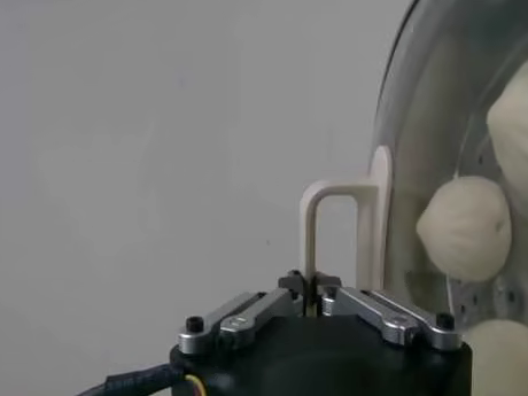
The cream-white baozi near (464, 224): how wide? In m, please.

0.062 meters

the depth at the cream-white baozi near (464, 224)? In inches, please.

10.1 inches

